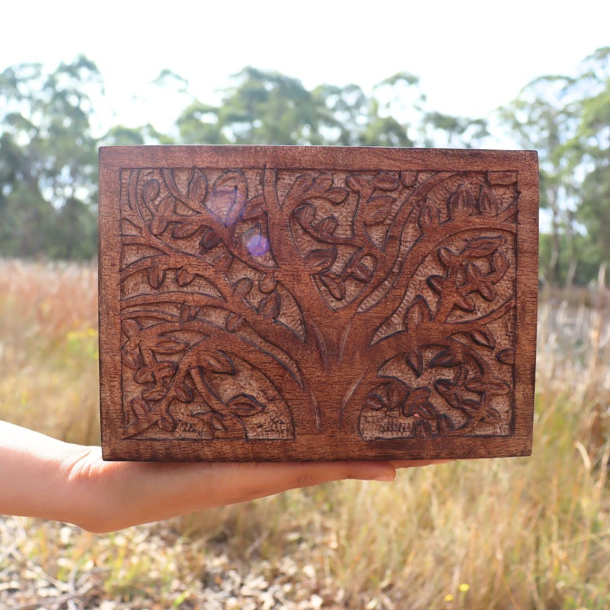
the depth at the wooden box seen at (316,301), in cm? 41.4
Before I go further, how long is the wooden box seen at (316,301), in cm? 22.0
